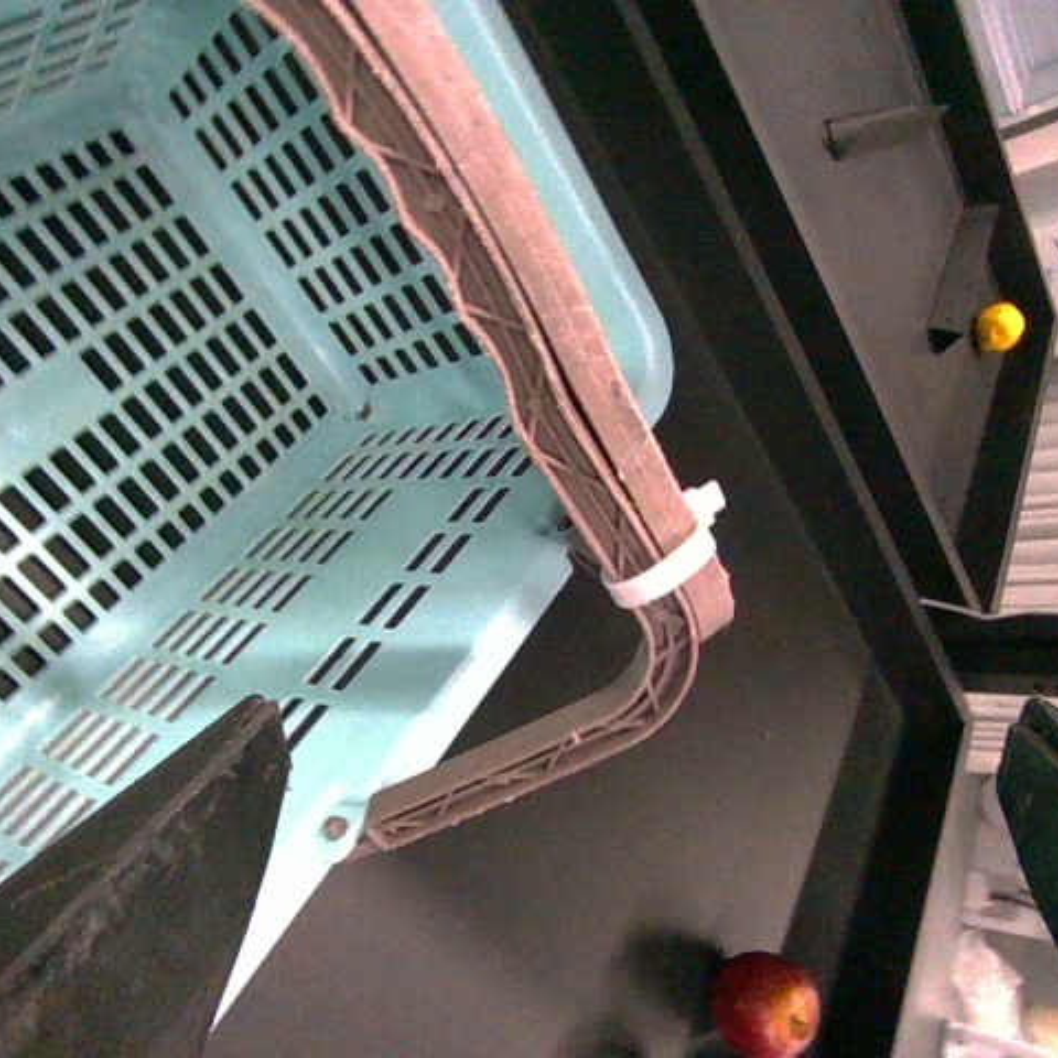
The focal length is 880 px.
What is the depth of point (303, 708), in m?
0.31
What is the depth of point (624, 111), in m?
0.66
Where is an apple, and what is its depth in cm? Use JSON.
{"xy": [765, 1001], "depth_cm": 67.1}
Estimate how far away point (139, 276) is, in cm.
41.7
